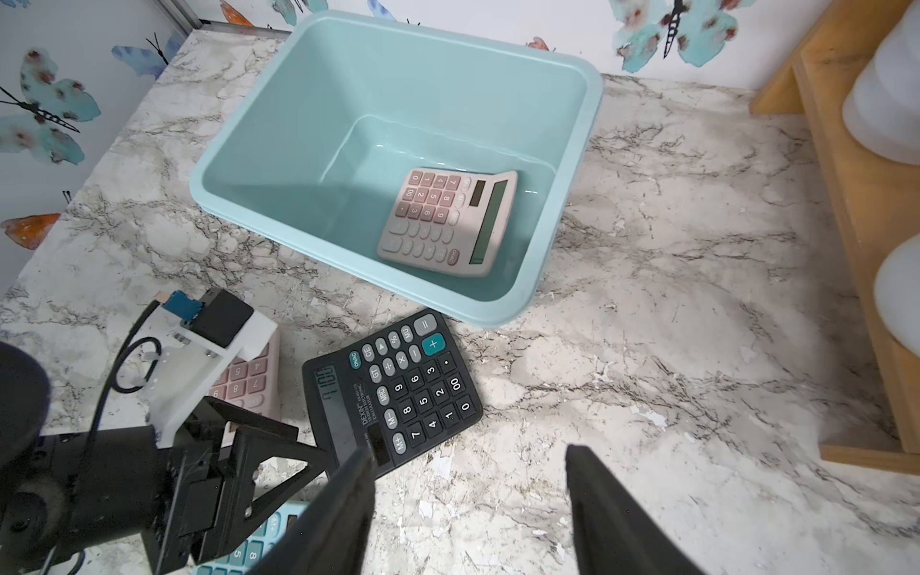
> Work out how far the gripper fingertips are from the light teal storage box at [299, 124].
13.7 inches
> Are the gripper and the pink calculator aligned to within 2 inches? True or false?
true
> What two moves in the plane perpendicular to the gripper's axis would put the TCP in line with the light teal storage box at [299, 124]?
6.6 inches to the left / 3.1 inches up
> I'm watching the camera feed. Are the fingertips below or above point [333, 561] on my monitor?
above
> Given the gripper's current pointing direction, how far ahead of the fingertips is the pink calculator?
11.3 inches
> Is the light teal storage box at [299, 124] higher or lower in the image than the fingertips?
higher
